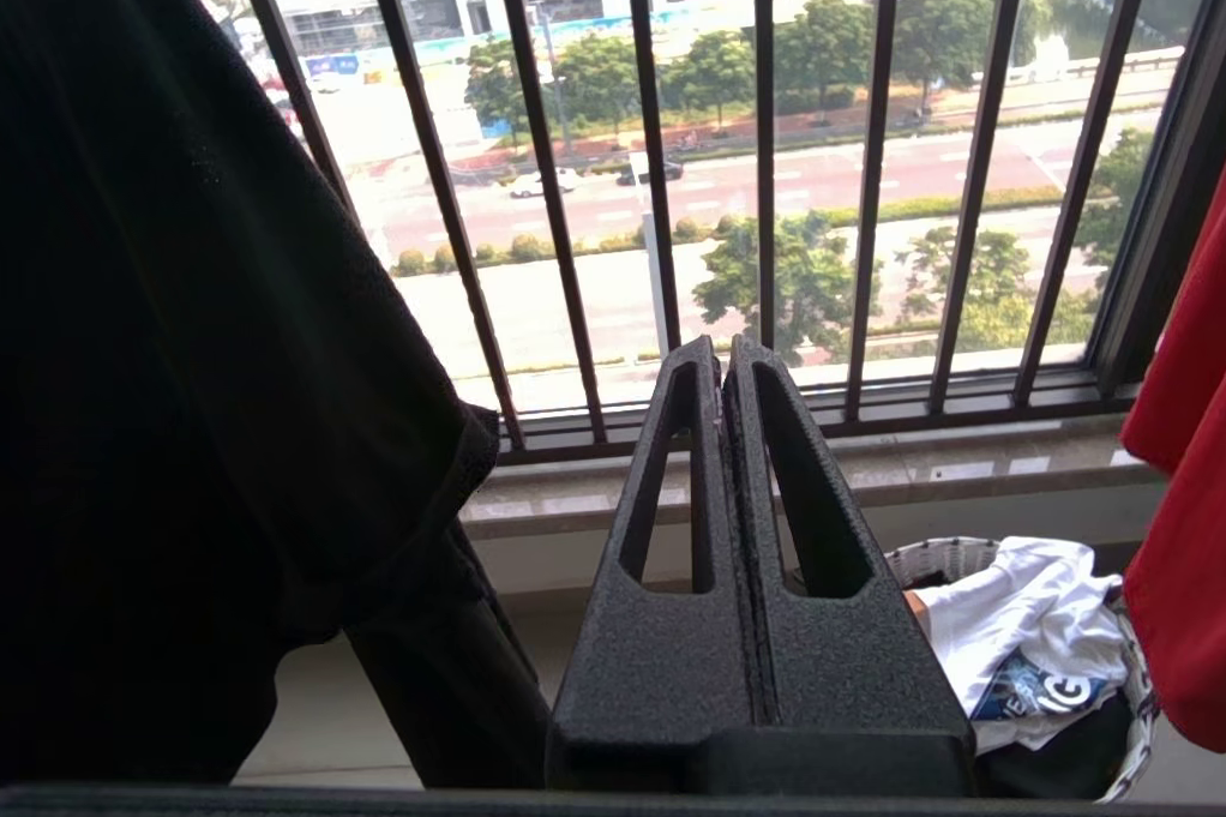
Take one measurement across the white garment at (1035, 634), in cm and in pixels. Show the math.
True span ≈ 21.4 cm
Endpoints: (998, 547), (1072, 721)
Apparent span = √((1072 − 998)² + (721 − 547)²) = 189 px
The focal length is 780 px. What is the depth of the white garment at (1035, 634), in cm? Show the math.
Depth = focal length × true span ÷ apparent span = 780 × 21.4 ÷ 189 = 88.3 cm
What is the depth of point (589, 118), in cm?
93.7
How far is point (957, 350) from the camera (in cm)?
118.2
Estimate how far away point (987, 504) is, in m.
1.207
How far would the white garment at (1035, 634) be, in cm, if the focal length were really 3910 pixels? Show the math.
Depth = focal length × true span ÷ apparent span = 3910 × 21.4 ÷ 189 = 442.7 cm
